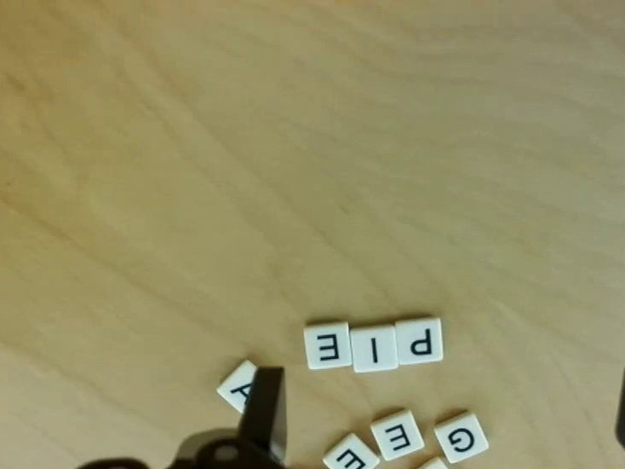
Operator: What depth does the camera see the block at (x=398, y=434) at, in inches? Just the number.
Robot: 10.6
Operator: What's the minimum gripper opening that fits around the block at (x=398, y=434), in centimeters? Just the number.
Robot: 1.9
